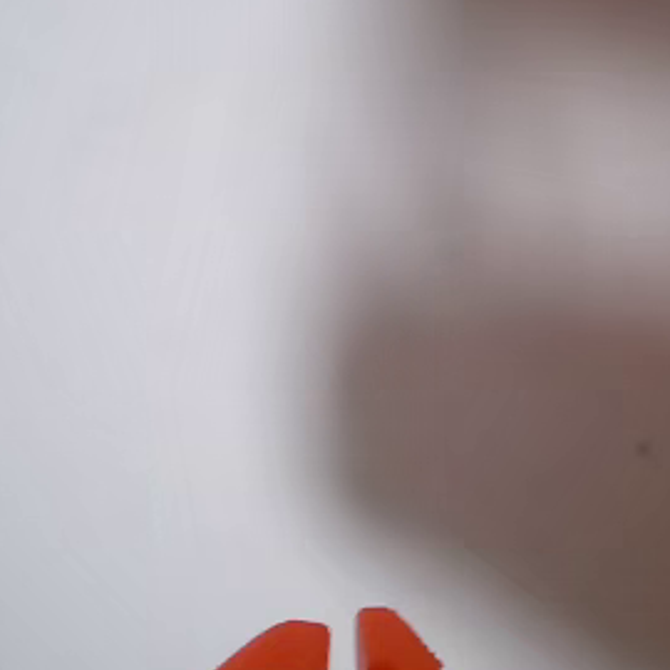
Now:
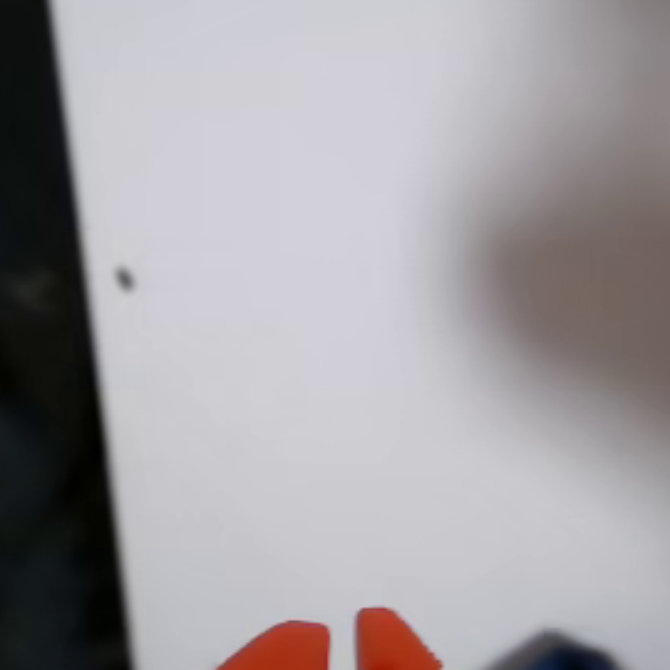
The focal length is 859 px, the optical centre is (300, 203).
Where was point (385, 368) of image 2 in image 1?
[57, 459]
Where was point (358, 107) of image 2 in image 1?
out of view
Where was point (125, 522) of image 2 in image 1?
out of view
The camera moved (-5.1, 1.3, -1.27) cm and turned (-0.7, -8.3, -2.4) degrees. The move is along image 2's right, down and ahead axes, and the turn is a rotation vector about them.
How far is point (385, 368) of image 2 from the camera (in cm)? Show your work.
Match in image 1: (57, 459)
Lens distortion: small
Without the rotation = (57, 459) rotated by (0.7, 8.3, 2.4) degrees = (178, 433)
Disparity in x = 178 - 385 = -207 px
Pixels from centre = 178 - 300 = -122 px
Depth = (focal length × move right - pixels from centre × move ahead) / disparity = (859 × (-5.1) - (-122) × (-1.27)) / (-207) = (-4380.9 - 154.94) / (-207) = -4535.84 / (-207) = 21.9 cm
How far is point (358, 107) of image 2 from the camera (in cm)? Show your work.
Match in image 1: out of view, so can't triangulate
Depth ≈ 19.7 cm
